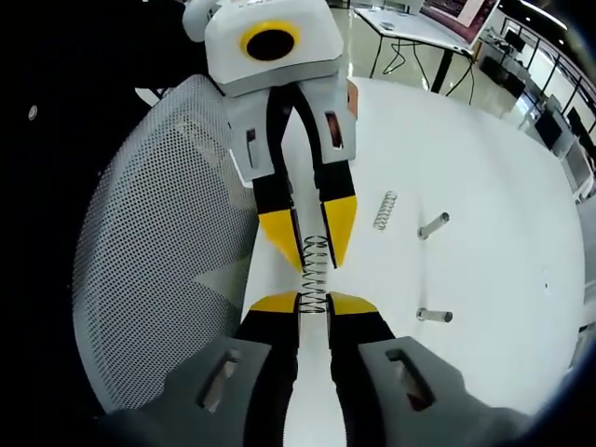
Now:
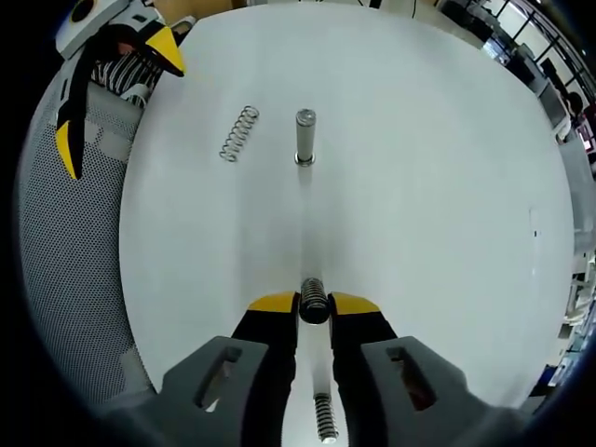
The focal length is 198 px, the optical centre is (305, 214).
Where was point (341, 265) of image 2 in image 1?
[438, 302]
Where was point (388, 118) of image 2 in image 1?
[464, 209]
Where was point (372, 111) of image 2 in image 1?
[456, 203]
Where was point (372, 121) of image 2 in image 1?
[456, 211]
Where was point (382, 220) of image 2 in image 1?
[459, 276]
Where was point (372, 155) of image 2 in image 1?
[456, 235]
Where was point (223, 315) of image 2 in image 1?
hidden
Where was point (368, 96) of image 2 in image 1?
[453, 190]
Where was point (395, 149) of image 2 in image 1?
[467, 231]
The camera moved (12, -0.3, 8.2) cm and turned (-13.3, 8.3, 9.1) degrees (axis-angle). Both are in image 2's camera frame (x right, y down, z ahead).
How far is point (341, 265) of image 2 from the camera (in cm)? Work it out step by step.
In image 1: (438, 302)
Lens distortion: too large to triangulate
Depth ≈ 14.5 cm
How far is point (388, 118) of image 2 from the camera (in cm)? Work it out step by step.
In image 1: (464, 209)
Lens distortion: too large to triangulate
Depth ≈ 17.8 cm
